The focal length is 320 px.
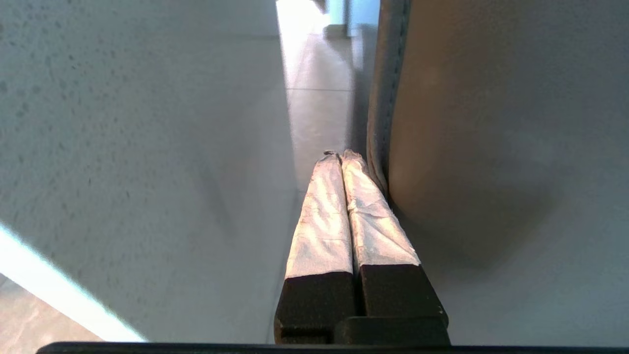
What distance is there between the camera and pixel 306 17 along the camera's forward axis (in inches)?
66.87

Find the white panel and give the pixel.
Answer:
[138, 148]
